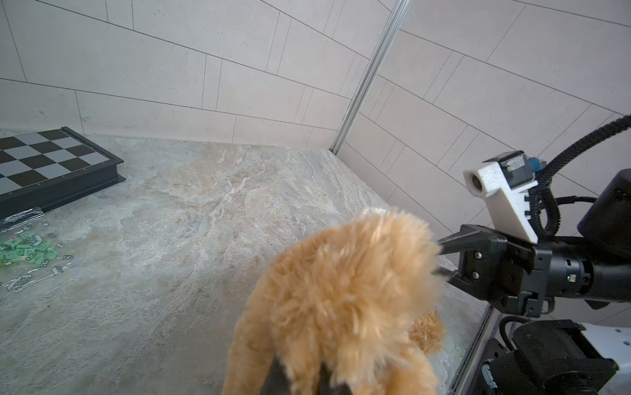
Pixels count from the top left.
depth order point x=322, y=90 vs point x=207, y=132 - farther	point x=322, y=90
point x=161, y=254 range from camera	333 mm
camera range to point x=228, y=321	301 mm
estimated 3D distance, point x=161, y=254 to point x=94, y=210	129 mm
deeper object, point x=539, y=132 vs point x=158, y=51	point x=539, y=132
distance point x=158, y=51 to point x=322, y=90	482 mm
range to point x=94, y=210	343 mm
